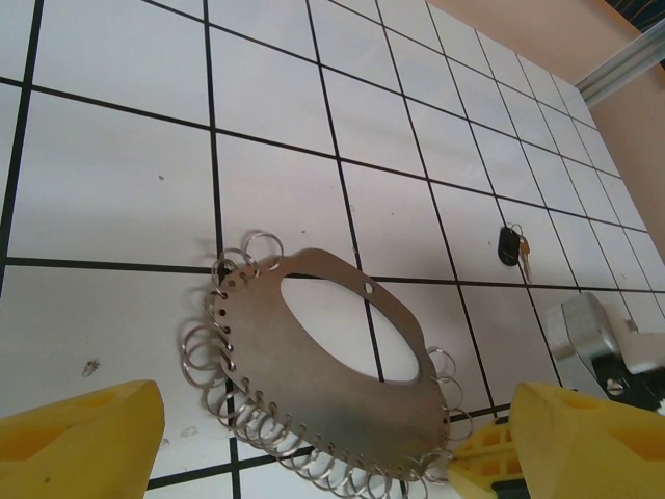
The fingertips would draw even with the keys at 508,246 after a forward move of 29.2 cm.
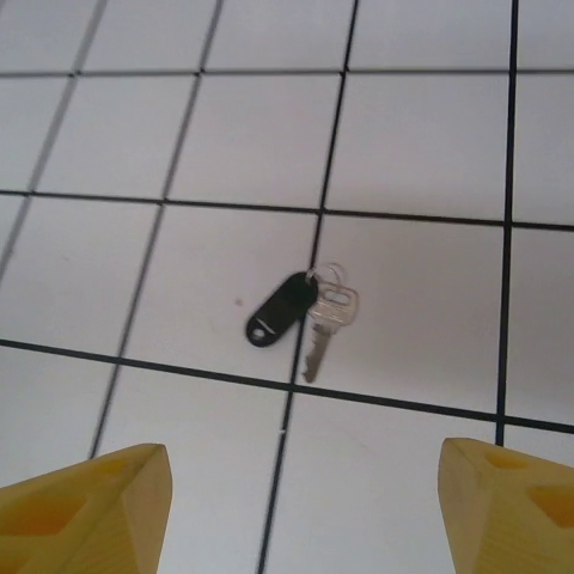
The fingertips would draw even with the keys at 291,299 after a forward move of 15.6 cm.
